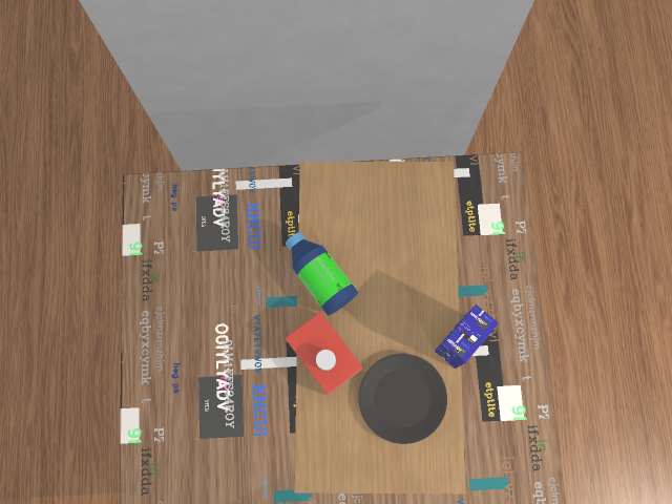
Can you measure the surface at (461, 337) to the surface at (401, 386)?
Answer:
0.140 m
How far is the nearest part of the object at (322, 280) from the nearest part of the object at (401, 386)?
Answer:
0.099 m
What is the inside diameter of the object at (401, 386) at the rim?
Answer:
0.128 m
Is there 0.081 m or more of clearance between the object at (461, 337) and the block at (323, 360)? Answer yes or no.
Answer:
yes
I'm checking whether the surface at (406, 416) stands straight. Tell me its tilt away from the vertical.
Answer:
90°
